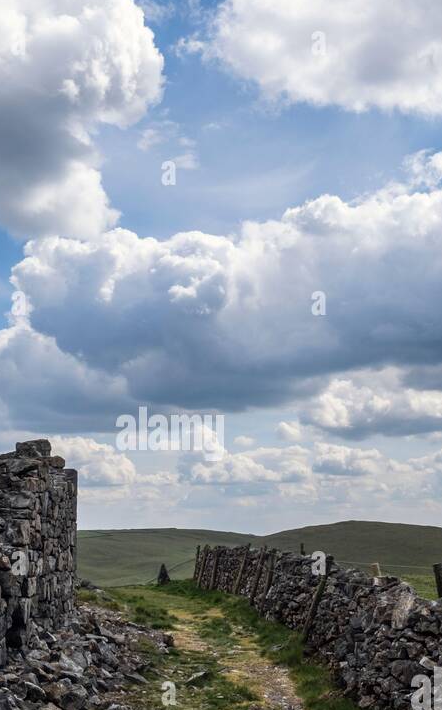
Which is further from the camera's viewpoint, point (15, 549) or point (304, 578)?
point (304, 578)

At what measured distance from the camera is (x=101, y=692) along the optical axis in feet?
56.3

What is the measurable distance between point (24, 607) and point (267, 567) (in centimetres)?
1957

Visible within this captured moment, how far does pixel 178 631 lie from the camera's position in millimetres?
29867

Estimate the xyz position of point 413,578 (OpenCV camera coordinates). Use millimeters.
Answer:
(8053, 9460, 31098)

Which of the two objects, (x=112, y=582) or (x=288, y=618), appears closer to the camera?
(x=288, y=618)

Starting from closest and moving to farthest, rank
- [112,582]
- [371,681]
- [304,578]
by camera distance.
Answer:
1. [371,681]
2. [304,578]
3. [112,582]

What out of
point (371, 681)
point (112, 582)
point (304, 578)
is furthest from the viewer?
point (112, 582)

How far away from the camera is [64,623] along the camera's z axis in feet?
72.8

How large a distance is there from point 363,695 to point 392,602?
2187 mm

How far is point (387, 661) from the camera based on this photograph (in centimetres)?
1545

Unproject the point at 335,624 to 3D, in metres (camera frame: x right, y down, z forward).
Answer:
(3.38, 7.97, 21.47)

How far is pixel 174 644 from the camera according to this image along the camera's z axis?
84.6 feet

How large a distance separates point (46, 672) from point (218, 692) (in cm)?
485

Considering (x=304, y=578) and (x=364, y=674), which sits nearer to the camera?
(x=364, y=674)

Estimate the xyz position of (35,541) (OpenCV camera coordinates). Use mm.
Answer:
(-5197, 5276, 20378)

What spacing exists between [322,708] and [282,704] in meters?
1.55

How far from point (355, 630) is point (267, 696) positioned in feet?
9.68

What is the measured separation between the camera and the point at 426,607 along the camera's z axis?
1456cm

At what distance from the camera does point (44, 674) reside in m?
16.0

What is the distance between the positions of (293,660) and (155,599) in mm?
22213

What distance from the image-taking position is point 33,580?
18.7 metres

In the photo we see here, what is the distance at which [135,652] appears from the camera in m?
22.2
